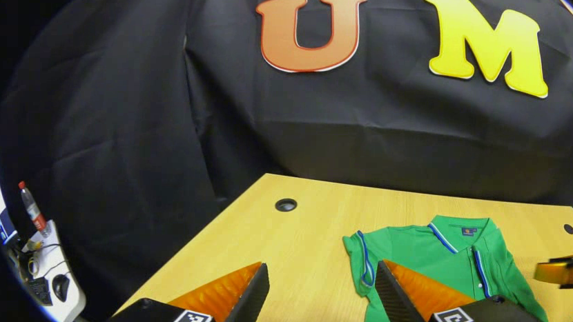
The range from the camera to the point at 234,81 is 0.59m.
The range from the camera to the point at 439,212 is 0.41m.
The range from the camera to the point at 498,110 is 0.32m.
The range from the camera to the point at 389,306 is 0.09m.
